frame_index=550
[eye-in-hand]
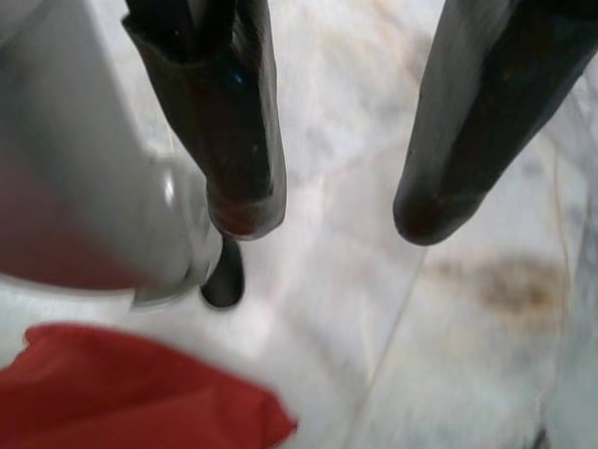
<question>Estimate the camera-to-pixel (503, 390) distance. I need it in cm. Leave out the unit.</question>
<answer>58.6</answer>
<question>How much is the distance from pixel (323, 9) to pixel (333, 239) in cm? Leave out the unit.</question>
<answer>38.8</answer>
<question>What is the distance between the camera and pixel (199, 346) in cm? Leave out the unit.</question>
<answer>55.7</answer>
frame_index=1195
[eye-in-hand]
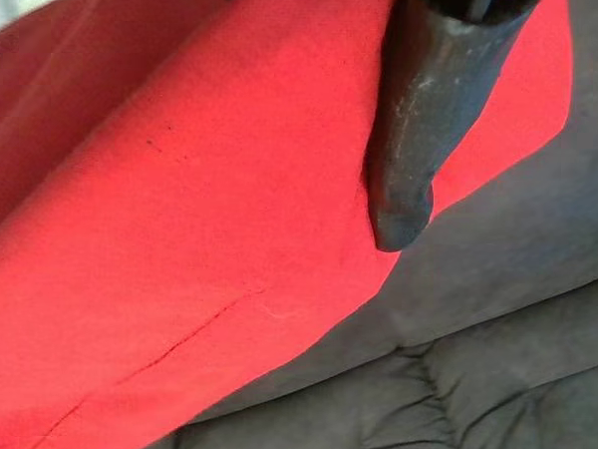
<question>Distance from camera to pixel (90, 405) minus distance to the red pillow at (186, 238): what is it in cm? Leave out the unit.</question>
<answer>3.5</answer>
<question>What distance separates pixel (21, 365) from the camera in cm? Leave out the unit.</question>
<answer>8.0</answer>
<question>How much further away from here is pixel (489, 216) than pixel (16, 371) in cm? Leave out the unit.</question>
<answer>38.6</answer>
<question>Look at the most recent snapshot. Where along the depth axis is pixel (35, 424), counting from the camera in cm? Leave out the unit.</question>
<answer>9.6</answer>
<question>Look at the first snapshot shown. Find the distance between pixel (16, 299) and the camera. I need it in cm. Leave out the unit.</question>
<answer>54.4</answer>
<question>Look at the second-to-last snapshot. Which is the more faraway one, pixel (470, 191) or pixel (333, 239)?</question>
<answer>pixel (333, 239)</answer>
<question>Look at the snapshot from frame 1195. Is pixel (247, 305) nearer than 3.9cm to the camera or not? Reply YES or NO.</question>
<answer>NO.</answer>
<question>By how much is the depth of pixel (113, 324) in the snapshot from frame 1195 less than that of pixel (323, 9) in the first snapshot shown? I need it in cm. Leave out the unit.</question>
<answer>58.6</answer>
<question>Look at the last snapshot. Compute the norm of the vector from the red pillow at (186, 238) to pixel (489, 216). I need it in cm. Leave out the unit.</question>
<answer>47.3</answer>
